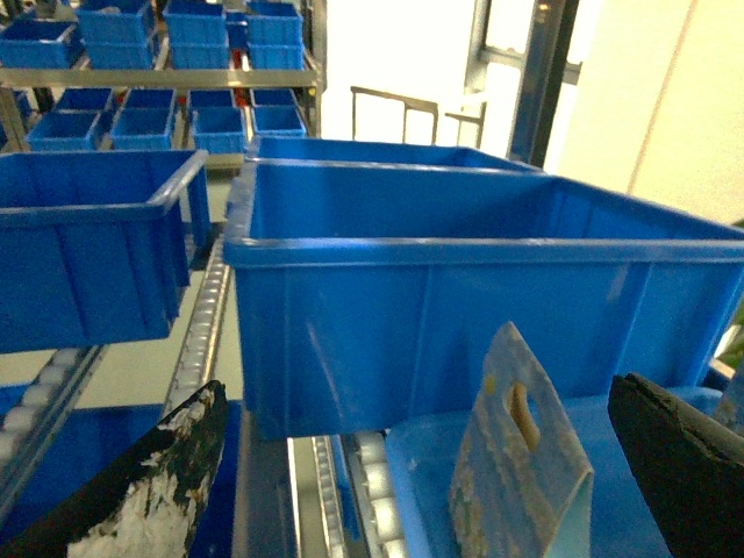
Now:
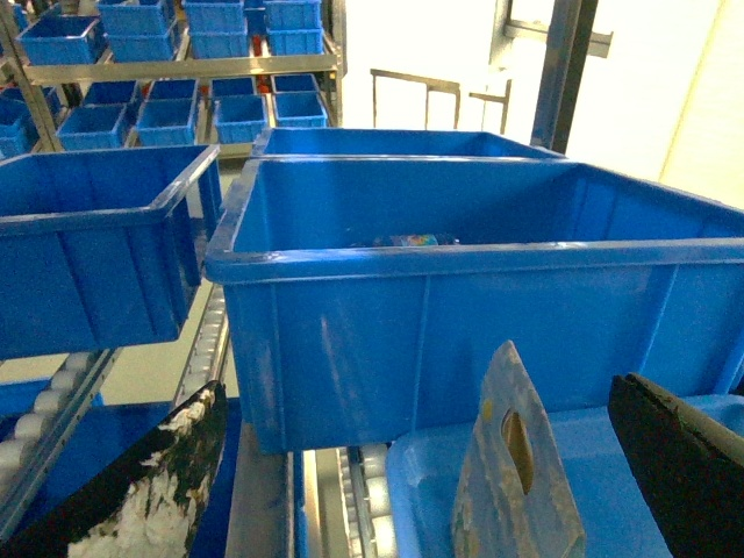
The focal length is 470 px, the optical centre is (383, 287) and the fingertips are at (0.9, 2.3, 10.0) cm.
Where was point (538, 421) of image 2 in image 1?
[542, 387]
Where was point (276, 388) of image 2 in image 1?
[283, 374]
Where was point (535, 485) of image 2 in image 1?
[541, 442]
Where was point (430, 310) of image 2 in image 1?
[431, 299]
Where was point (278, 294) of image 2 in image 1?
[291, 279]
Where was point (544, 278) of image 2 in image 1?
[534, 271]
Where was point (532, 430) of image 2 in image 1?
[536, 396]
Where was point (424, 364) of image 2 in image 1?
[424, 352]
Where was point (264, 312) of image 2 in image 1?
[276, 296]
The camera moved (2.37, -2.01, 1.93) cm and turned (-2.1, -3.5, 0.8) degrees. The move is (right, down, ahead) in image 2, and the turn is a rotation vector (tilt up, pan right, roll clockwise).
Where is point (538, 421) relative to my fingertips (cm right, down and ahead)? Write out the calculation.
Same point in image 1: (542, 387)
Lens distortion: small
Without the rotation = (542, 387) rotated by (2.1, 3.5, -0.8) degrees = (575, 369)
Parallax in y = 369 - 421 = -52 px
Pixels from centre = 369 - 287 = 82 px
Depth = (focal length * move down - pixels from centre * move ahead) / parallax = (470 * (-2.01) - 82 * 1.93) / (-52) = (-944.7 - 158.26) / (-52) = -1102.96 / (-52) = 21.2 cm
Right of the camera = (x - centre x) * depth / focal length = (538 - 383) * 21.2 / 470 = 7.0 cm
Down from the camera = (y - centre y) * depth / focal length = (421 - 287) * 21.2 / 470 = 6.0 cm
From the fingertips = (right, down, depth) - fingertips = (7.0, 6.0, 21.2) - (0.9, 2.3, 10.0) = (6.1, 3.7, 11.2) cm
Is that point where the fingertips would close? no
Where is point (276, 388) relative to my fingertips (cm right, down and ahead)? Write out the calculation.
Same point in image 1: (283, 374)
Lens distortion: small
Without the rotation = (283, 374) rotated by (2.1, 3.5, -0.8) degrees = (314, 357)
Parallax in x = 314 - 276 = 38 px
Pixels from centre = 314 - 383 = -69 px
Depth = (focal length * move right - pixels from centre * move ahead) / parallax = (470 * 2.37 - (-69) * 1.93) / 38 = (1113.9 - (-133.17)) / 38 = 1247.07 / 38 = 32.8 cm
Right of the camera = (x - centre x) * depth / focal length = (276 - 383) * 32.8 / 470 = -7.5 cm
Down from the camera = (y - centre y) * depth / focal length = (388 - 287) * 32.8 / 470 = 7.0 cm
From the fingertips = (right, down, depth) - fingertips = (-7.5, 7.0, 32.8) - (0.9, 2.3, 10.0) = (-8.4, 4.7, 22.8) cm
Is that point where the fingertips would close? no
